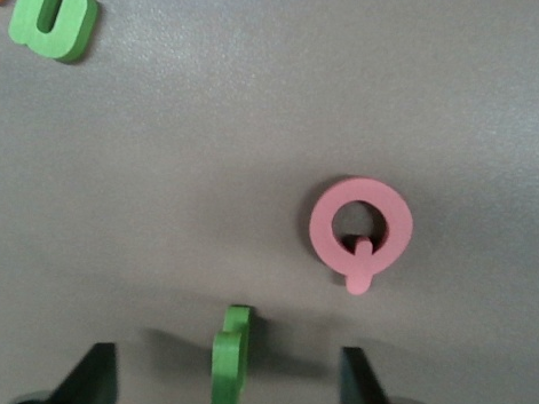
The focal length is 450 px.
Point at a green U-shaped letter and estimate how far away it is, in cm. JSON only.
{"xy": [63, 39], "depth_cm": 14.4}
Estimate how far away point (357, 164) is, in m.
0.15
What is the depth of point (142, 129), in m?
0.15
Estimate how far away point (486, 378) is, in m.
0.16
